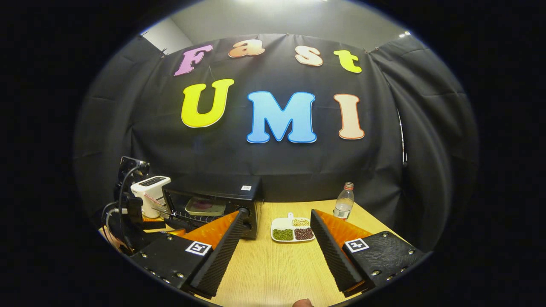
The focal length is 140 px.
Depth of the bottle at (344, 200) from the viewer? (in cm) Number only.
37.3

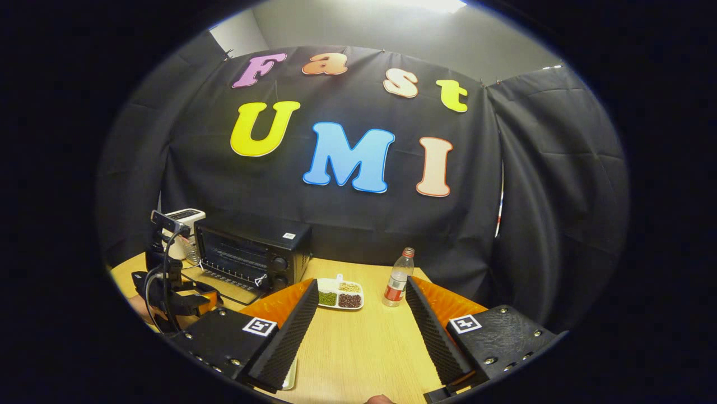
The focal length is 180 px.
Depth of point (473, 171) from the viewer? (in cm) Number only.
70.2

